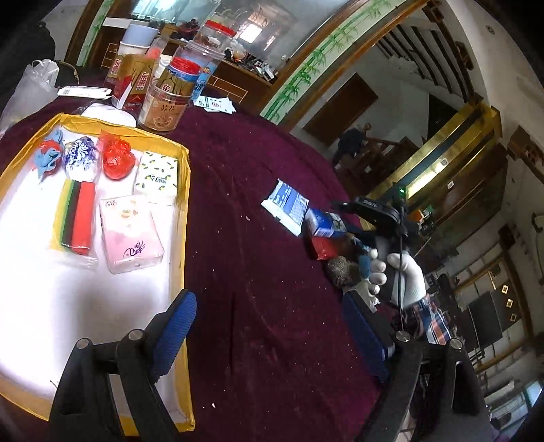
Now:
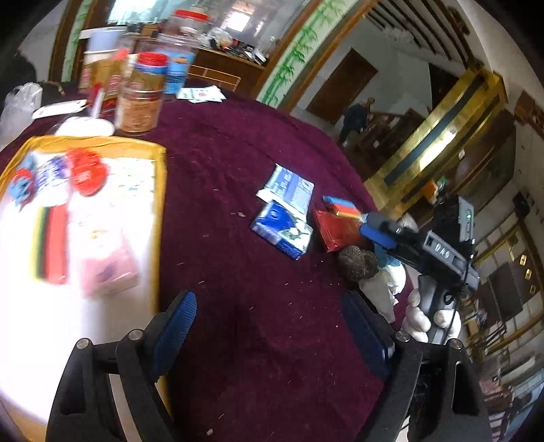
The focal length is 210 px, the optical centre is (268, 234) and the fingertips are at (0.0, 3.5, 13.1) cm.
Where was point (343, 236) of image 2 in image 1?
[332, 248]
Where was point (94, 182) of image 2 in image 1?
[123, 168]
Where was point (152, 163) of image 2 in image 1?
[175, 161]
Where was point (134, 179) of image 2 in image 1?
[160, 173]
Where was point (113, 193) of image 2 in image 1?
[139, 182]
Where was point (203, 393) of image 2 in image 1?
[208, 367]
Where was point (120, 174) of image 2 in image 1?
[146, 166]
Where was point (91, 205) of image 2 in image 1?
[118, 189]
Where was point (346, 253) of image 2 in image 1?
[334, 261]
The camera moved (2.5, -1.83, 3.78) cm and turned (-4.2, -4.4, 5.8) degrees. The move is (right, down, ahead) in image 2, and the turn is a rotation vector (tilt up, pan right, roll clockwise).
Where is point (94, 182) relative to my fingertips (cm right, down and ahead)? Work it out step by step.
In image 1: (123, 168)
Lens distortion: too large to triangulate
Estimated depth ≈ 16.3 cm
Right of the camera ≈ -18.8 cm
Down from the camera ≈ -5.6 cm
Offset = (right, down, depth) - fingertips = (-18.8, -5.6, 16.3) - (0.0, 3.5, 13.1) = (-18.8, -9.1, 3.2) cm
Between the fingers? no
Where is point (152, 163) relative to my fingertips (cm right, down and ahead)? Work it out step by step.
In image 1: (175, 161)
Lens distortion: too large to triangulate
Estimated depth ≈ 21.7 cm
Right of the camera ≈ -14.1 cm
Down from the camera ≈ -8.7 cm
Offset = (right, down, depth) - fingertips = (-14.1, -8.7, 21.7) - (0.0, 3.5, 13.1) = (-14.1, -12.2, 8.6) cm
Between the fingers? no
